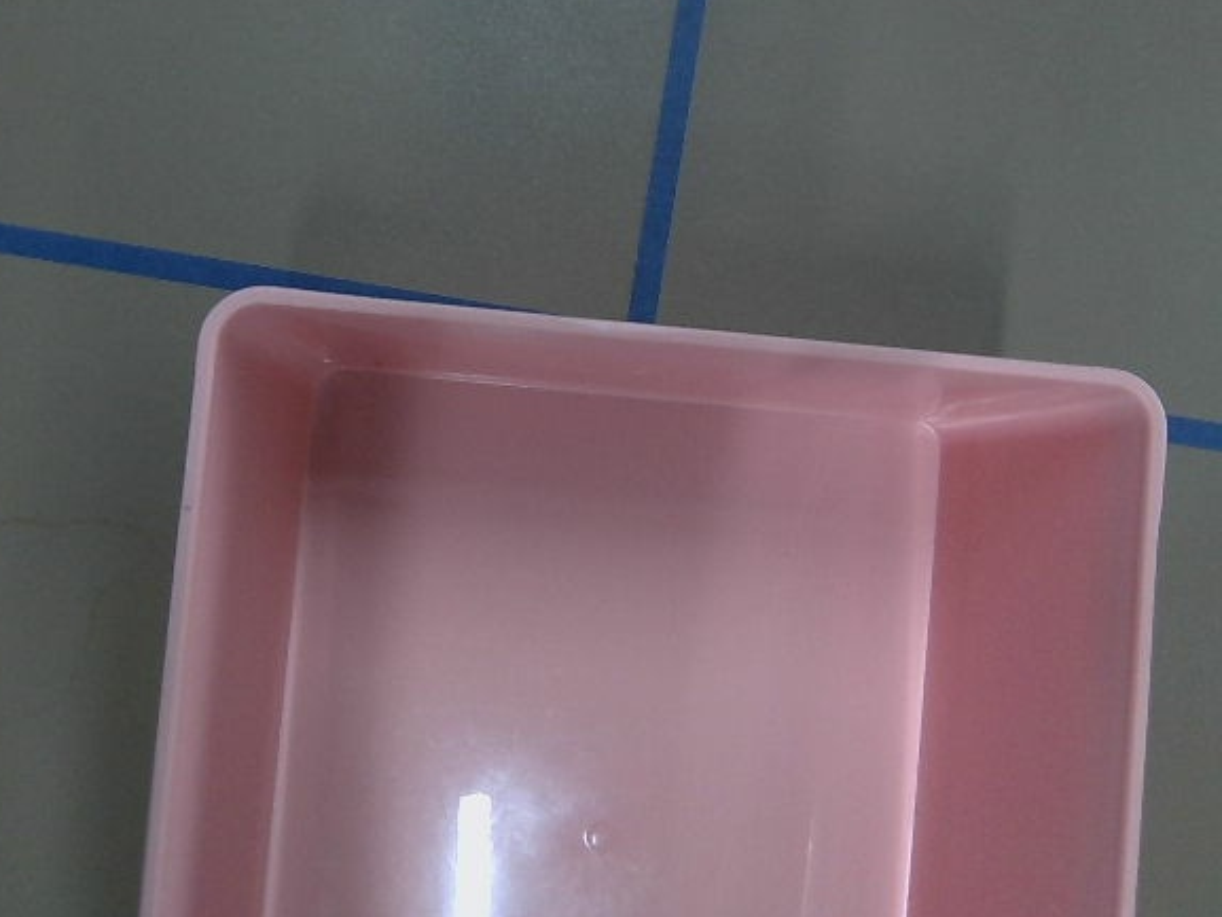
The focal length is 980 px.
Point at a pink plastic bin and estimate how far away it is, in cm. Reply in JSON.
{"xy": [574, 619], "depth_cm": 34.0}
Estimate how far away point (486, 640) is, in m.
0.339
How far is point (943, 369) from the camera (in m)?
0.254
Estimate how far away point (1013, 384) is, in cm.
26.4
